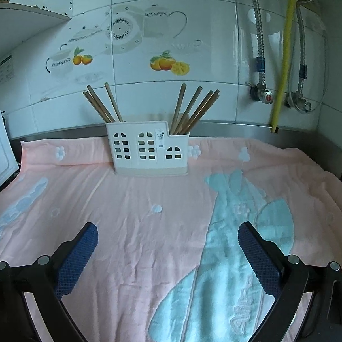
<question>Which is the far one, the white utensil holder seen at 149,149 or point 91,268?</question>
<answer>the white utensil holder seen at 149,149</answer>
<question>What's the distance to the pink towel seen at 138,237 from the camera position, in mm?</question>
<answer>~279 millimeters</answer>
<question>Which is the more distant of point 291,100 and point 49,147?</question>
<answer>point 49,147</answer>
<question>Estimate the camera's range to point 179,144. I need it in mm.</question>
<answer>~397 millimeters</answer>
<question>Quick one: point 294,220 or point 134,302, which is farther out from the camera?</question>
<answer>point 294,220</answer>
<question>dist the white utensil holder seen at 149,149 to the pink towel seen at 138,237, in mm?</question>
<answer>~202 millimeters</answer>
